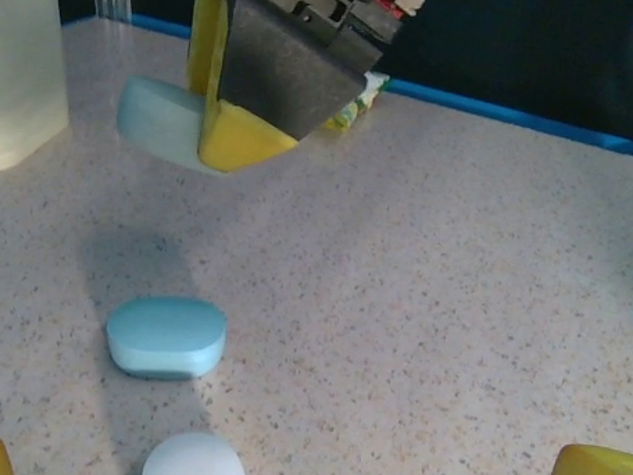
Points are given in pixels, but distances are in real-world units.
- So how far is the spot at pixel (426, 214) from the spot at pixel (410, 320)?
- 12.8 cm
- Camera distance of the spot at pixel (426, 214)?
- 43.4 cm
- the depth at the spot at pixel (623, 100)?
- 63.4 cm
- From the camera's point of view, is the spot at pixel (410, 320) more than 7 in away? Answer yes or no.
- Yes
